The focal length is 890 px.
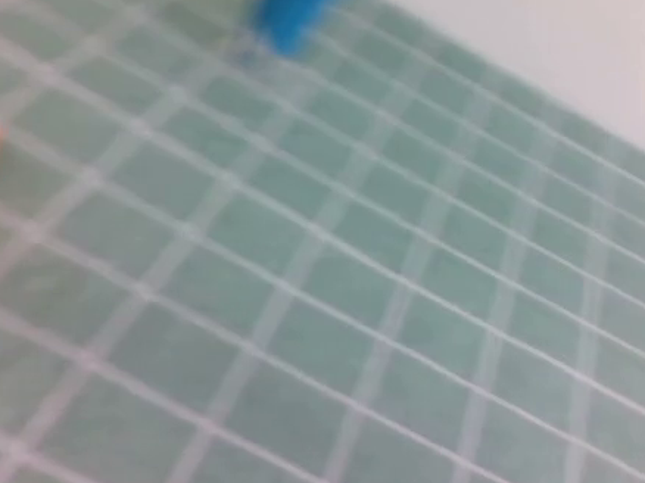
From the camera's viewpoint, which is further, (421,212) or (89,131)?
(421,212)

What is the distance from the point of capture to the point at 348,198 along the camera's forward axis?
453mm

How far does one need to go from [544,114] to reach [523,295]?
7.70 inches

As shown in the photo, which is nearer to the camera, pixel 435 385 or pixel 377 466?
pixel 377 466

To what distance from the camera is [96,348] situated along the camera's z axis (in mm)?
329

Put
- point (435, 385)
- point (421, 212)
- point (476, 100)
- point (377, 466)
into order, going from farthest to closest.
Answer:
1. point (476, 100)
2. point (421, 212)
3. point (435, 385)
4. point (377, 466)

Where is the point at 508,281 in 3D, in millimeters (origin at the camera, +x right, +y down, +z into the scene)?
(97, 21, 461)

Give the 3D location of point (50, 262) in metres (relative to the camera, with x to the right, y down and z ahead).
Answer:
(-0.104, 0.008, 0.347)

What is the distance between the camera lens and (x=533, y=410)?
0.40m

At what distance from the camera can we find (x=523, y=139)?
57.2cm

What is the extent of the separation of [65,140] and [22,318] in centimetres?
10.1

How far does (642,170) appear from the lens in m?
0.61

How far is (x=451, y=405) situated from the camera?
1.254 ft

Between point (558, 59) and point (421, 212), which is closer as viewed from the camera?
point (421, 212)

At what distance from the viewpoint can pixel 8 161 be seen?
37.4cm

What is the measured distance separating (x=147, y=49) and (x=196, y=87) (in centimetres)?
3.3

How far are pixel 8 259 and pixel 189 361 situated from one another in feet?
0.25

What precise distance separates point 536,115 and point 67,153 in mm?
336

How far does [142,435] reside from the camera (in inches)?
12.27

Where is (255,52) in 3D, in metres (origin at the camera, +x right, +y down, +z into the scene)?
(-0.036, -0.103, 0.483)

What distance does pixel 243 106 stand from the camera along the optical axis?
0.47m

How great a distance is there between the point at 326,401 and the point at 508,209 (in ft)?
0.67

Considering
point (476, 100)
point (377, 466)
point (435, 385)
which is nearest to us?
point (377, 466)
